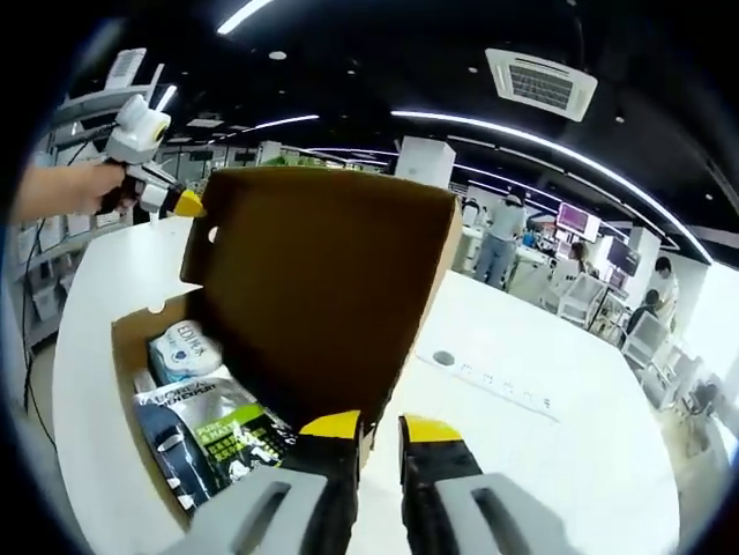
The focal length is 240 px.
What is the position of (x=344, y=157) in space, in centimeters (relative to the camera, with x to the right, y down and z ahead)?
(-89.7, -364.3, 550.5)

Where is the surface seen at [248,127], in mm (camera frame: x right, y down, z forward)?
(-3321, -4351, 4395)

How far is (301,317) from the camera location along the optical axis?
0.198 metres

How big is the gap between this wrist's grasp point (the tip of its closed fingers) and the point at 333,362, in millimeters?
75

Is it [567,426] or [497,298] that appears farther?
[497,298]

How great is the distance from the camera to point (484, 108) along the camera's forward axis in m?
2.531

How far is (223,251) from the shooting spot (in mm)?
252

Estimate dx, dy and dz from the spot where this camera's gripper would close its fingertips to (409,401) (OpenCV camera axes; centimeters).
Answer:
(2.9, 8.2, 17.6)

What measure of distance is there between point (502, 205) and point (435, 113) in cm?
234.4

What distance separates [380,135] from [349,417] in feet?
20.597

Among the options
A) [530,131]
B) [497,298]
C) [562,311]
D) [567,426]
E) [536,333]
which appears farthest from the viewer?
[530,131]

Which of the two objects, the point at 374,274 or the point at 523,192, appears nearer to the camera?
the point at 374,274

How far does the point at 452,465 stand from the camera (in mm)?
64

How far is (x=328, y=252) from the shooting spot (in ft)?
0.609

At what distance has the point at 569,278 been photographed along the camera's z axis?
6.485 feet

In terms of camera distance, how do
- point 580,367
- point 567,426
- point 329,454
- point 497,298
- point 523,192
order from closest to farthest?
point 329,454 → point 567,426 → point 580,367 → point 497,298 → point 523,192

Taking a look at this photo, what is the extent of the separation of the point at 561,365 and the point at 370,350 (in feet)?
1.742

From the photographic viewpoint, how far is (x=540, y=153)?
11.429ft

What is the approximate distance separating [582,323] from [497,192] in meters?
4.542

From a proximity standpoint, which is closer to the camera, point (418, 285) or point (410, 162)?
point (418, 285)

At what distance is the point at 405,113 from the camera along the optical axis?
11.144 feet

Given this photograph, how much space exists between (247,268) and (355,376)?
6.29 inches

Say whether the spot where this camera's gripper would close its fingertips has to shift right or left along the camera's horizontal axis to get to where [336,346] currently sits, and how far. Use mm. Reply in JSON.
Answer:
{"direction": "left", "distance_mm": 44}

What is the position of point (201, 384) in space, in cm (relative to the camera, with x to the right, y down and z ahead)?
(-16.9, 8.1, 17.6)

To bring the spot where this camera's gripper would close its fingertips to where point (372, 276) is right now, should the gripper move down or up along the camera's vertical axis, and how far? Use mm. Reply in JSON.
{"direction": "up", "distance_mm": 70}

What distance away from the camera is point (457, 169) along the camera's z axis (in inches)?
218.42

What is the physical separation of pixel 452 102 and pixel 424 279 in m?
4.041
